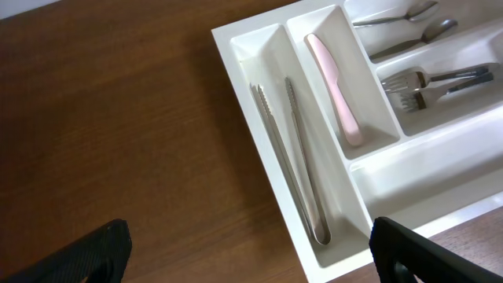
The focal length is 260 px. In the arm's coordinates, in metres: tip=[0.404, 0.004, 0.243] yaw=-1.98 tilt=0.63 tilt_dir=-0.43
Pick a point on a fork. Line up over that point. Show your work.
Fork: at (420, 101)
Going straight down, the gripper lands at: (248, 199)
Gap right in the picture: about 0.250 m
Gap up in the picture: about 0.141 m
Picture right, in the arm's axes = (cos(yaw), sin(yaw)) = (cos(-1.98), sin(-1.98)) = (-0.398, -0.917)
Picture up, in the arm's axes = (-sin(yaw), cos(yaw)) = (0.917, -0.398)
Move = gap right * picture right + gap up * picture up = 0.250 * (-0.398, -0.917) + 0.141 * (0.917, -0.398) = (0.030, -0.285) m
Goal = tip + move = (0.404, 0.004) + (0.030, -0.285) = (0.434, -0.281) m
Distance to move = sqrt(0.030^2 + (-0.285)^2) = 0.287 m
Already lined up (within 0.02 m)? 0.287 >= 0.02, so no
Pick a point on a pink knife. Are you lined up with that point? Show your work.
Pink knife: at (324, 58)
Going straight down, the gripper lands at: (248, 199)
Gap right in the picture: about 0.108 m
Gap up in the picture: about 0.201 m
Picture right, in the arm's axes = (cos(yaw), sin(yaw)) = (cos(-1.98), sin(-1.98)) = (-0.398, -0.917)
Picture up, in the arm's axes = (-sin(yaw), cos(yaw)) = (0.917, -0.398)
Move = gap right * picture right + gap up * picture up = 0.108 * (-0.398, -0.917) + 0.201 * (0.917, -0.398) = (0.141, -0.179) m
Goal = tip + move = (0.404, 0.004) + (0.141, -0.179) = (0.545, -0.175) m
Distance to move = sqrt(0.141^2 + (-0.179)^2) = 0.228 m
Lined up (within 0.02 m)? 0.228 >= 0.02, so no
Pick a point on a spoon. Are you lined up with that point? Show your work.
Spoon: at (442, 27)
Going straight down, the gripper lands at: (248, 199)
Gap right in the picture: about 0.286 m
Gap up in the picture: about 0.252 m
Picture right, in the arm's axes = (cos(yaw), sin(yaw)) = (cos(-1.98), sin(-1.98)) = (-0.398, -0.917)
Picture up, in the arm's axes = (-sin(yaw), cos(yaw)) = (0.917, -0.398)
Move = gap right * picture right + gap up * picture up = 0.286 * (-0.398, -0.917) + 0.252 * (0.917, -0.398) = (0.117, -0.363) m
Goal = tip + move = (0.404, 0.004) + (0.117, -0.363) = (0.521, -0.359) m
Distance to move = sqrt(0.117^2 + (-0.363)^2) = 0.381 m
Lined up (within 0.02 m)? 0.381 >= 0.02, so no
